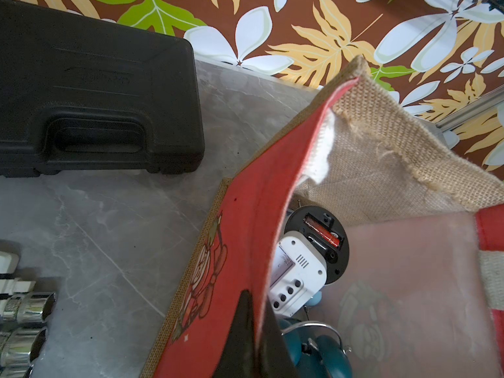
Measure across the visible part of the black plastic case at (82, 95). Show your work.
True size ≈ 18.6 cm
Edge pixels: (65, 169), (100, 20)
Size in pixels = √((100 − 65)² + (169 − 20)²) = 153 px
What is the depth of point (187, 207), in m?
0.310
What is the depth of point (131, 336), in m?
0.238
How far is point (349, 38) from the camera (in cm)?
44.2
